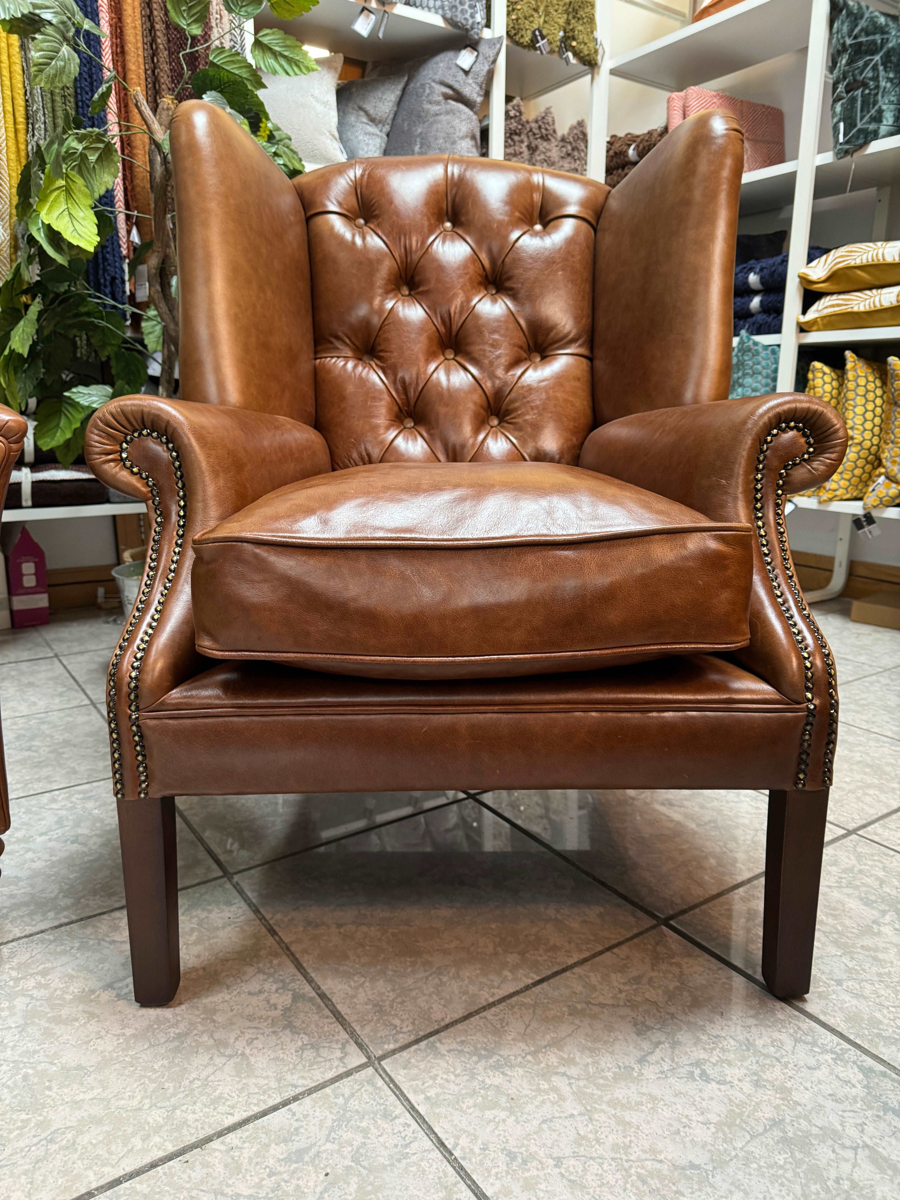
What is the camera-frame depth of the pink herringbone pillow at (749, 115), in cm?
247.3
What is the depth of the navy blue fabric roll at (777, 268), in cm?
229.9
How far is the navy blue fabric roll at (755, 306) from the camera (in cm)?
232.4
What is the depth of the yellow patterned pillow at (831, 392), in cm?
218.4
